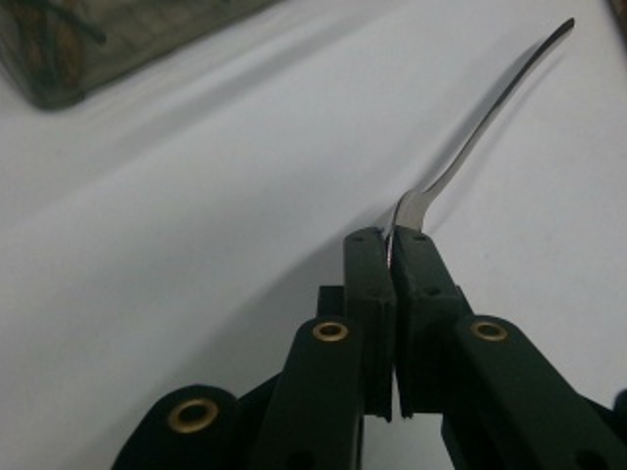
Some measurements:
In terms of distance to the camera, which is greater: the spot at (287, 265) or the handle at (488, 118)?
The handle at (488, 118).
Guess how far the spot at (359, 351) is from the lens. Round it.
Around 7 cm.
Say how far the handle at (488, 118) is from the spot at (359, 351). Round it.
Around 14 cm.
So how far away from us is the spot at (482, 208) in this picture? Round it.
Around 15 cm.
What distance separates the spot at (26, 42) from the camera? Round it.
Around 13 cm.
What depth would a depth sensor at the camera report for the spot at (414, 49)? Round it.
Around 18 cm.
